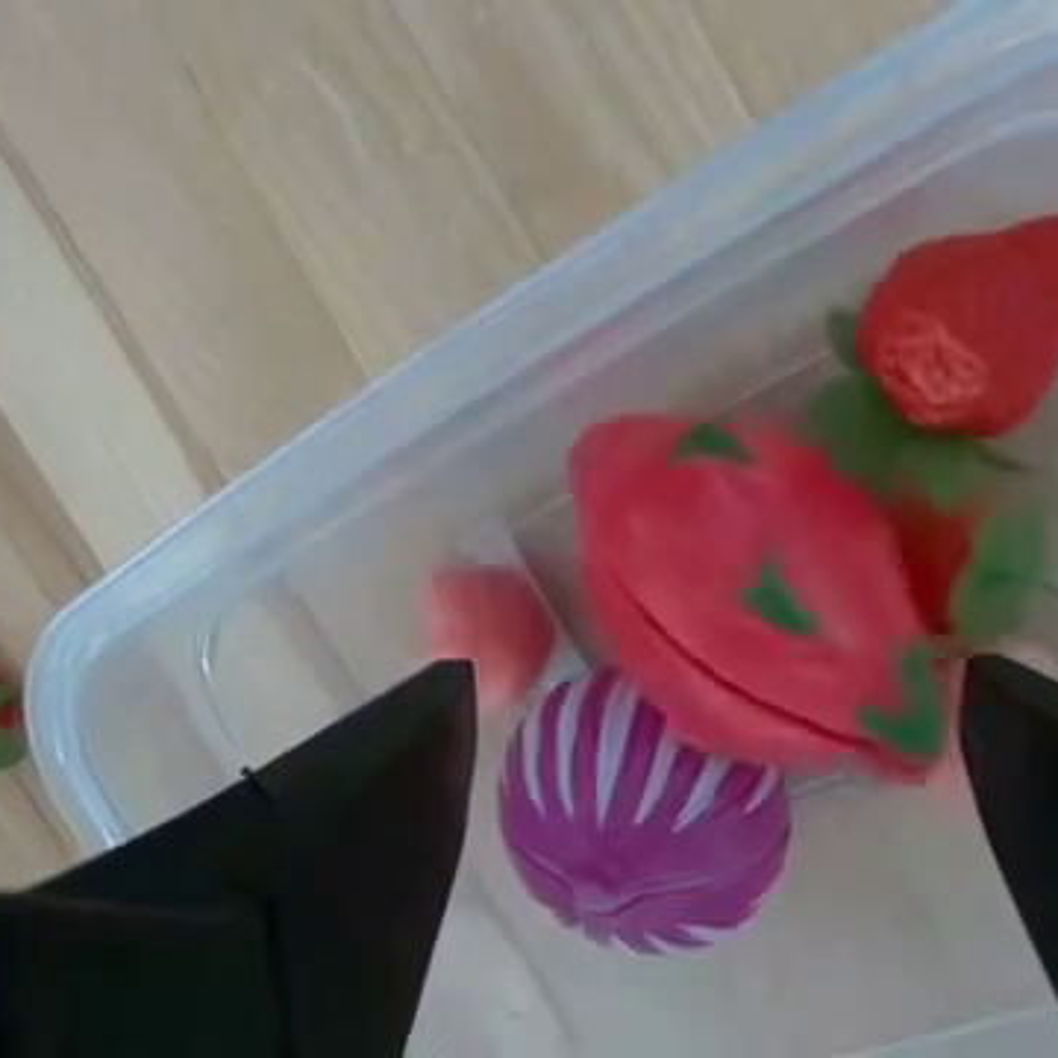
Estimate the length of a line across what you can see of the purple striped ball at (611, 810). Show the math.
Actual size ≈ 5.1 cm
Endpoints: (510, 747), (760, 902)
Apparent size = √((760 − 510)² + (902 − 747)²) = 294 px
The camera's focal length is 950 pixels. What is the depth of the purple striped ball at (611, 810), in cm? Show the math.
Depth = focal length × actual size ÷ apparent size = 950 × 5.1 ÷ 294 = 16.5 cm
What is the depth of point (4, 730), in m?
0.253
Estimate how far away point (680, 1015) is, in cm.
22.1
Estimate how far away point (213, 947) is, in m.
0.053
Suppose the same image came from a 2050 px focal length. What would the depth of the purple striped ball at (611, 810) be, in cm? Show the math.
Depth = focal length × actual size ÷ apparent size = 2050 × 5.1 ÷ 294 = 35.6 cm
